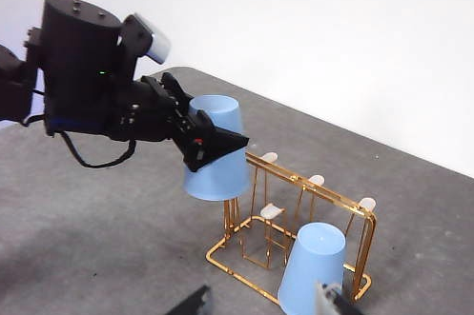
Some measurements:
### The cup at (316, 261) is on the left or the right of the end effector?
A: right
B: left
A: right

### Would the cup at (316, 261) remain out ahead of the end effector after it moves 20 cm forward?
A: Yes
B: No
A: Yes

